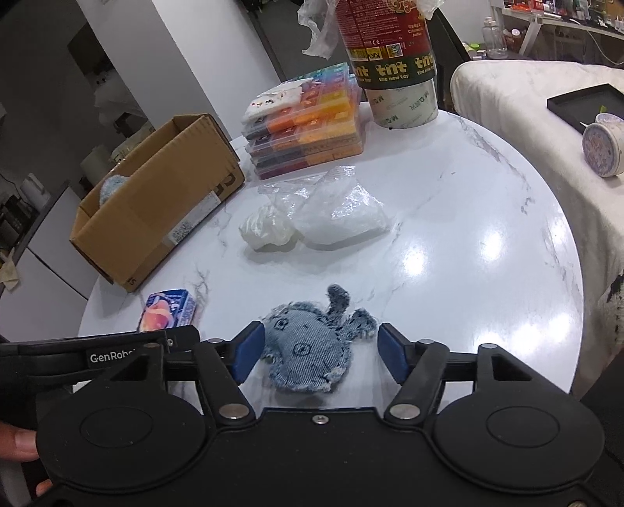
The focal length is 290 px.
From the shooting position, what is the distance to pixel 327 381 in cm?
13.6

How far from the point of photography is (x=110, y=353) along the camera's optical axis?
0.104 m

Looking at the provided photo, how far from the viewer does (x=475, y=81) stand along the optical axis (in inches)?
33.28

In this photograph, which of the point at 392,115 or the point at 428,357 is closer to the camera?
the point at 428,357

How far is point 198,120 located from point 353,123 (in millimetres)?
161

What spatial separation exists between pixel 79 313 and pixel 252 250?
1657mm

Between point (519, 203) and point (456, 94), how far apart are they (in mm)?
1142

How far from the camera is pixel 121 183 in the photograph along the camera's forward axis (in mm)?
305

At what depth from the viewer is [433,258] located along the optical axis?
187 mm

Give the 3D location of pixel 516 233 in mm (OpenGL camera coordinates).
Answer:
(140, 17, -173)

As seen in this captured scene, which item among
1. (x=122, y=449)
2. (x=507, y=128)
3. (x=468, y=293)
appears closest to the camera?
(x=122, y=449)

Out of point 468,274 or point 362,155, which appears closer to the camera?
point 468,274

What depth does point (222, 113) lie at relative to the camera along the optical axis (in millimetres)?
858

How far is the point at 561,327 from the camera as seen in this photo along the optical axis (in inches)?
4.84

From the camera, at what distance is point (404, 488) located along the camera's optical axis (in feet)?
0.115

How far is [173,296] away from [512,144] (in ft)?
3.067

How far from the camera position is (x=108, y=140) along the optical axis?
1.560m

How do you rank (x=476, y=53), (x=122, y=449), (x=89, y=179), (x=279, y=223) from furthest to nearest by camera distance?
(x=89, y=179), (x=476, y=53), (x=279, y=223), (x=122, y=449)

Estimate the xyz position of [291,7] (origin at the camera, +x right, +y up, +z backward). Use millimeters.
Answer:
(-163, 1381, -1163)

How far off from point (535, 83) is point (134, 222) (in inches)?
49.65

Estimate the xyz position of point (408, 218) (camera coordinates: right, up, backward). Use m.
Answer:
(0.069, 0.030, -0.218)

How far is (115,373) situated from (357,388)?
122 millimetres

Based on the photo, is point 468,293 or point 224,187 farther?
point 224,187
